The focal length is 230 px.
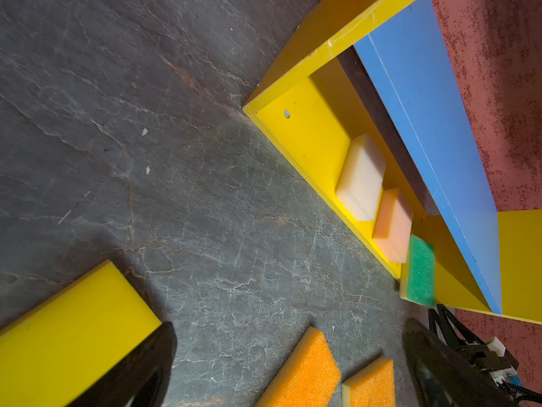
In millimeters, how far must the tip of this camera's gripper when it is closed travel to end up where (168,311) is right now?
135

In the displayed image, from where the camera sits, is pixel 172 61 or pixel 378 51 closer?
pixel 378 51

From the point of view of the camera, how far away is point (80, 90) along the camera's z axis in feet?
0.564

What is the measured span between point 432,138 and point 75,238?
301mm

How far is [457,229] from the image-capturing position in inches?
9.70

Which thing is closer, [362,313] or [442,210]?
[442,210]

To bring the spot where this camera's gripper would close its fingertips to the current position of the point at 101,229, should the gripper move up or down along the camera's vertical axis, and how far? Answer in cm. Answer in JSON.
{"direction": "up", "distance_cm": 3.3}

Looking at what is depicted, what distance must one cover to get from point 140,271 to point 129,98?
0.412 feet

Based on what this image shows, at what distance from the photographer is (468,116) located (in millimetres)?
436

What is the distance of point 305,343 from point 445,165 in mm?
241

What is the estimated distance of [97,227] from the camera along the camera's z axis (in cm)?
17.0

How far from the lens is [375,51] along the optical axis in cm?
15.0

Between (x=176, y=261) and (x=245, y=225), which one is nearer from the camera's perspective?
(x=176, y=261)

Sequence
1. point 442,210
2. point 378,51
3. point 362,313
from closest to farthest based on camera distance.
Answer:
1. point 378,51
2. point 442,210
3. point 362,313

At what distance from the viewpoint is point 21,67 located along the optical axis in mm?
156

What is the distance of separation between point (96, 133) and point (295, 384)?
0.898ft

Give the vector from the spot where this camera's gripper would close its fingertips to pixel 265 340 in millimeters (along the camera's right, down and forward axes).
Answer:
(-12, 84, 148)

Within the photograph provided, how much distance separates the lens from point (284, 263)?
0.880ft

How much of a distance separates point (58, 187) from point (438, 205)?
12.79 inches

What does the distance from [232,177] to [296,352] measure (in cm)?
19.4

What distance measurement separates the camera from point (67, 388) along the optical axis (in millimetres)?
134

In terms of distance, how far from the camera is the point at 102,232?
0.562 feet

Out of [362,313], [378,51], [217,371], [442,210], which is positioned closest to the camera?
[378,51]

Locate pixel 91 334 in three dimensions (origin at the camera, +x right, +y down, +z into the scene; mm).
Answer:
(-103, 71, 142)

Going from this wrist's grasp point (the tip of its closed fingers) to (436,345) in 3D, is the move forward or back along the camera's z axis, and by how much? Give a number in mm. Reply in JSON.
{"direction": "back", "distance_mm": 22}

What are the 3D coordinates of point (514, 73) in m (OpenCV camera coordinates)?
(0.413, -0.205, 0.350)

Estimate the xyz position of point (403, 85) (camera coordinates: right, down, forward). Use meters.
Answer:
(0.107, -0.088, 0.175)
